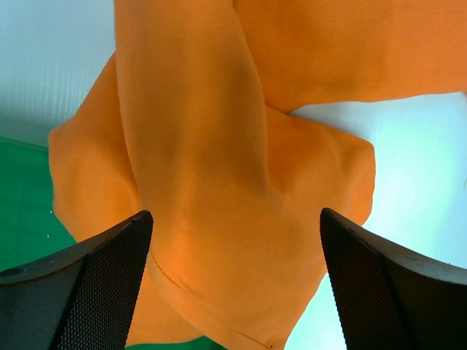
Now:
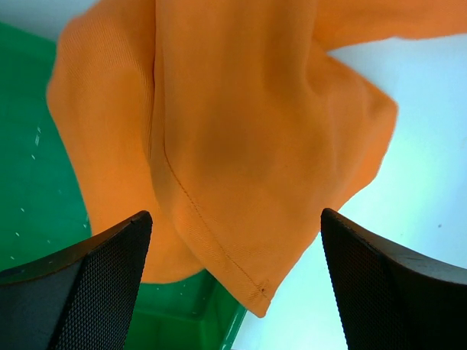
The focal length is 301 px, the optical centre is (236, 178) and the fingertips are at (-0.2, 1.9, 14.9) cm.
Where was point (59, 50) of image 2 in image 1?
[53, 169]
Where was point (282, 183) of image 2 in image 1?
[269, 261]
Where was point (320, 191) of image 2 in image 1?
[308, 261]
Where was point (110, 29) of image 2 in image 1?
[94, 150]
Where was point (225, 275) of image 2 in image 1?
[230, 343]
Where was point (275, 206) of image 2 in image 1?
[267, 279]
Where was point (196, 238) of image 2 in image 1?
[193, 315]
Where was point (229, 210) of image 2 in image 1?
[223, 289]
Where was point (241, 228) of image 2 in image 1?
[237, 302]
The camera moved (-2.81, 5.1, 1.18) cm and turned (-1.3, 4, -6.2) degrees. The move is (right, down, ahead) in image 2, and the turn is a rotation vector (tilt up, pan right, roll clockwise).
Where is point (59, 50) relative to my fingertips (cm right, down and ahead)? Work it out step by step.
In image 1: (53, 169)
Lens distortion: small
With the camera's turn undone = (53, 169) rotated by (1.3, -4, 6.2) degrees = (25, 140)
Disparity in y = 140 - 50 = 90 px
Pixels from centre = 140 - 178 = -38 px
Depth = (focal length · move down - pixels from centre · move ahead) / disparity = (301 · 5.1 - (-38) · 1.18) / 90 = (1535.1 - (-44.84)) / 90 = 1579.94 / 90 = 17.6 cm
Right of the camera ≈ -10.5 cm
Down from the camera ≈ -7.6 cm
From the fingertips = (right, down, depth) - fingertips = (-10.5, -7.6, 17.6) - (-0.2, 1.9, 14.9) = (-10.3, -9.5, 2.7) cm
Is that point where the fingertips would close? no
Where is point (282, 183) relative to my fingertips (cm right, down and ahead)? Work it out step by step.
In image 1: (269, 261)
Lens distortion: small
With the camera's turn undone = (269, 261) rotated by (1.3, -4, 6.2) degrees = (239, 255)
Disparity in y = 255 - 183 = 72 px
Pixels from centre = 255 - 178 = 77 px
Depth = (focal length · move down - pixels from centre · move ahead) / disparity = (301 · 5.1 - 77 · 1.18) / 72 = (1535.1 - 90.86) / 72 = 1444.24 / 72 = 20.1 cm
Right of the camera = (x - centre x) · depth / focal length = (282 - 236) · 20.1 / 301 = 3.1 cm
Down from the camera = (y - centre y) · depth / focal length = (183 - 178) · 20.1 / 301 = 0.3 cm
From the fingertips = (right, down, depth) - fingertips = (3.1, 0.3, 20.1) - (-0.2, 1.9, 14.9) = (3.3, -1.6, 5.2) cm
Is that point where the fingertips would close? no
